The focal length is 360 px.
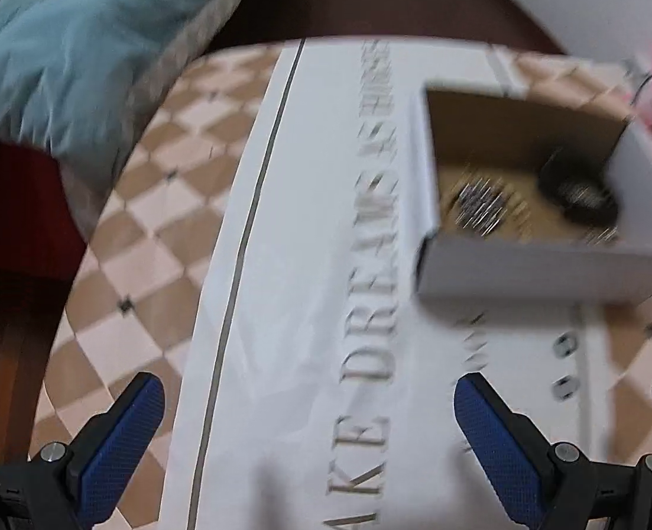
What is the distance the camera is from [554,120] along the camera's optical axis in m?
0.207

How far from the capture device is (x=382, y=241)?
235mm

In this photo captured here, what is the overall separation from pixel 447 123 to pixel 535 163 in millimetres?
83

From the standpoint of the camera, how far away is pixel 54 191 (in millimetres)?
364

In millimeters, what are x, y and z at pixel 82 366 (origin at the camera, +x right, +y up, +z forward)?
(-173, -72, 210)

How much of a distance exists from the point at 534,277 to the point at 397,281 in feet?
0.274

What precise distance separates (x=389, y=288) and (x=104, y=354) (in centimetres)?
19.8

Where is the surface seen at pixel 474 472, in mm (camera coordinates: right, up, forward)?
(81, -111, 160)

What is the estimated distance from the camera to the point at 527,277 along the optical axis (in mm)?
173

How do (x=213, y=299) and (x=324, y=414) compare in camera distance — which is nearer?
(x=324, y=414)

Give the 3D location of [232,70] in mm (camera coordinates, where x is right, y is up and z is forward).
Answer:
(-106, 227, 369)

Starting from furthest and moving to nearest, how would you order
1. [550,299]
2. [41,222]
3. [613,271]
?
[41,222] → [550,299] → [613,271]

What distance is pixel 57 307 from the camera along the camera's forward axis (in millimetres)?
754

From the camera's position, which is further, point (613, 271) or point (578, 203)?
point (578, 203)

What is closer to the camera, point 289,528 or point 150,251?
point 289,528

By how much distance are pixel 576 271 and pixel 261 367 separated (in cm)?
18.4

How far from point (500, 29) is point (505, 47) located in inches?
7.63

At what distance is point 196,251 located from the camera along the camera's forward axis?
247 mm

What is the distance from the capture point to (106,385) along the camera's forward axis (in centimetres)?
20.2

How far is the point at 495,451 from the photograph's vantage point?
8.0 centimetres

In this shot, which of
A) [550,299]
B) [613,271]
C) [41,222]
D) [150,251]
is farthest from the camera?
[41,222]

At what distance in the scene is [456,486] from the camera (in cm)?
15.8

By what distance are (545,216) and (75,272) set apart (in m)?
0.628
